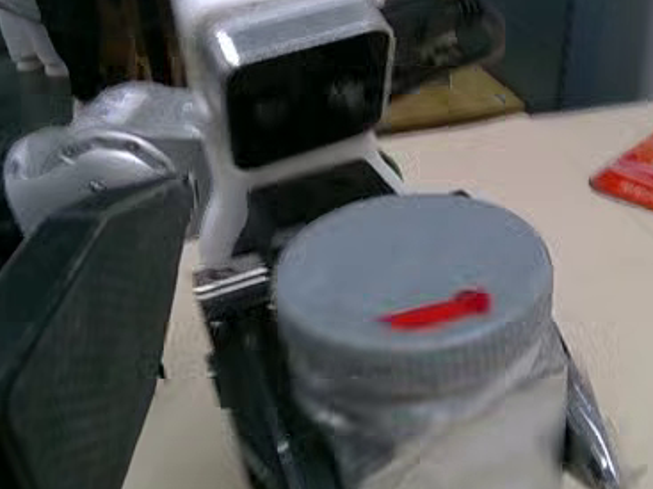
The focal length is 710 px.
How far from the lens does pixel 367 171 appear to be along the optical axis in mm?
194

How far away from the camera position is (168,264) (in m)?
0.095

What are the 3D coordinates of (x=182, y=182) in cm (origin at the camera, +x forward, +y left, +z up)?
(10.0, 2.0, 0.9)

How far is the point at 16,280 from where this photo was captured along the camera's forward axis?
6.8 cm

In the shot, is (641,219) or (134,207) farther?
(641,219)

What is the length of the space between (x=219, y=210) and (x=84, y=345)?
12.3 cm

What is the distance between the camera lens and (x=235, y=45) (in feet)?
0.478

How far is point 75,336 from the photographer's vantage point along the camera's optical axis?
0.222 ft

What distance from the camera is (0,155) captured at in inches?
11.56

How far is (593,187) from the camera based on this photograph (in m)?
0.587

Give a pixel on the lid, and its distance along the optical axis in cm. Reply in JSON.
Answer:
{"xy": [410, 276], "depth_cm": 10.0}

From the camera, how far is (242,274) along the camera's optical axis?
6.87 inches

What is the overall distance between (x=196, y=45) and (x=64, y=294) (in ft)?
0.321

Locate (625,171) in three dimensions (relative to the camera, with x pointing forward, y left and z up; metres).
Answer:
(0.605, -0.267, 0.065)

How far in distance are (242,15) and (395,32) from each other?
69 mm

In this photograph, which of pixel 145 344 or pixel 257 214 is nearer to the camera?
pixel 145 344

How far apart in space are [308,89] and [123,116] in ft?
0.456
